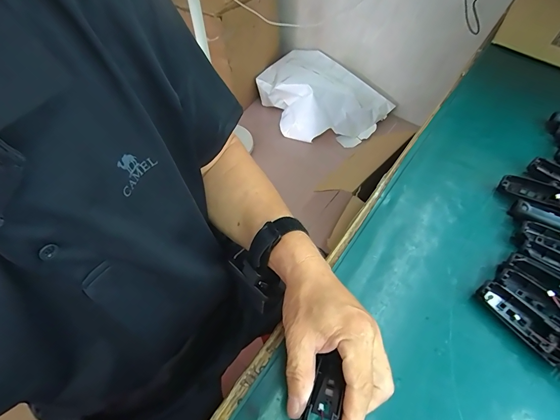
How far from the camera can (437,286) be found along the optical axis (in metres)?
0.35

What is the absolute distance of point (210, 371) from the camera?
1.595 feet

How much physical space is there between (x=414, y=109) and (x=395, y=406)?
1523 mm

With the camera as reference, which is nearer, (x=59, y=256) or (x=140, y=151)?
(x=59, y=256)

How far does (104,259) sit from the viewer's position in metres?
0.23

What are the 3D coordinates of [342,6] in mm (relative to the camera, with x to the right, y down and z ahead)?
(282, -920, 1418)

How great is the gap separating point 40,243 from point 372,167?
1482 millimetres

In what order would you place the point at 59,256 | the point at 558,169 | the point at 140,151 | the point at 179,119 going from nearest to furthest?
the point at 59,256 < the point at 140,151 < the point at 179,119 < the point at 558,169

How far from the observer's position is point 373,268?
1.188ft

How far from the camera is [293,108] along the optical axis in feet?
5.02

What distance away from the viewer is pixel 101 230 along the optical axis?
21.5 cm

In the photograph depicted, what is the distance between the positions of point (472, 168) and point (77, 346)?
0.52 m

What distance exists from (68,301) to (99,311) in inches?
1.19

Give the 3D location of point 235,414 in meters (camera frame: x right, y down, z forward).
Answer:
(-0.040, 0.183, 0.281)

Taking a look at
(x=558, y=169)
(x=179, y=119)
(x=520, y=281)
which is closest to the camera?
(x=179, y=119)

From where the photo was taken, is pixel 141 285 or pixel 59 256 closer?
pixel 59 256

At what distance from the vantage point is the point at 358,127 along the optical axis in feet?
5.06

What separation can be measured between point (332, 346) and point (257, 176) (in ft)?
0.67

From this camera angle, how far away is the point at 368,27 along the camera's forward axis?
141.8 cm

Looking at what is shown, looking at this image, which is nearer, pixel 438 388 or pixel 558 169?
pixel 438 388

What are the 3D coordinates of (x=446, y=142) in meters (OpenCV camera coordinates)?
(0.262, -0.106, 0.494)

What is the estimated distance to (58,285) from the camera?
21.6 centimetres

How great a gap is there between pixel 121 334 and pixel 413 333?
11.24 inches
